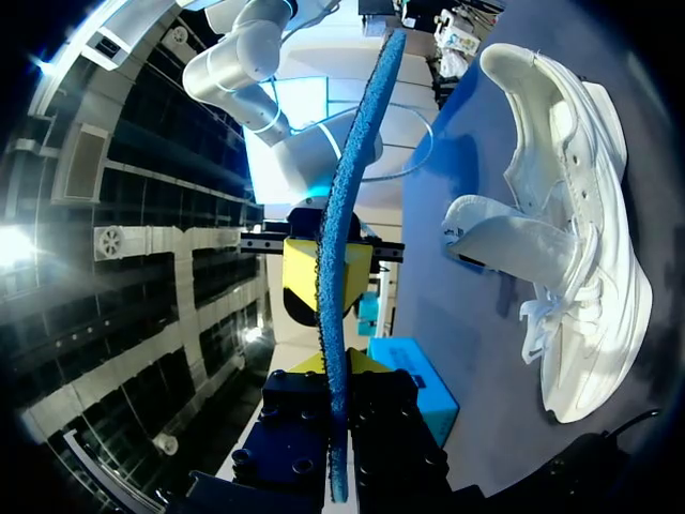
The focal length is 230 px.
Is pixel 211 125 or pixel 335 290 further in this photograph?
pixel 211 125

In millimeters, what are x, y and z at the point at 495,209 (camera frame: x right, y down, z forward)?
(95, -33, 113)

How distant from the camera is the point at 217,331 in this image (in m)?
4.400

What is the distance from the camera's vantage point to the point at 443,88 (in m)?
1.512

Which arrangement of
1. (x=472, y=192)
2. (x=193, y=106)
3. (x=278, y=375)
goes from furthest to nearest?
(x=193, y=106) → (x=472, y=192) → (x=278, y=375)

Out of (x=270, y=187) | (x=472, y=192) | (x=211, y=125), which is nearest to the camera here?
(x=472, y=192)

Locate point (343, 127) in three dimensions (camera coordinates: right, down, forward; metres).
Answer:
(0.004, -0.205, 0.302)

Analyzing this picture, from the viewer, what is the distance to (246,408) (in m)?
4.070

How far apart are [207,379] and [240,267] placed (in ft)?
9.411

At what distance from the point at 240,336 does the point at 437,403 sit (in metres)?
5.804

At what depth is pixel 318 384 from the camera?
0.069 meters

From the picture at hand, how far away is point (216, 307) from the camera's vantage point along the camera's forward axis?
4.432m

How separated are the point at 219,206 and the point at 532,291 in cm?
532.7

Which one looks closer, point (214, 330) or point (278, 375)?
point (278, 375)

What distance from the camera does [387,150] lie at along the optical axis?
78.85 inches

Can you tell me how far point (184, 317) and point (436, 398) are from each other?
178.57 inches

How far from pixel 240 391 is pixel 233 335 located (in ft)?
4.783

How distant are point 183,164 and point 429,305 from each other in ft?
14.880

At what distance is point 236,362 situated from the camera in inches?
192.76

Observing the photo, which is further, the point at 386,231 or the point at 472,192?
the point at 386,231

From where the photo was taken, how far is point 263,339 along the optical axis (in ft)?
19.739

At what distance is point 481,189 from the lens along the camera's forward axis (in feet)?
1.038

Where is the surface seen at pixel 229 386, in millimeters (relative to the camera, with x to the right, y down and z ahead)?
(-2713, 3021, 4458)
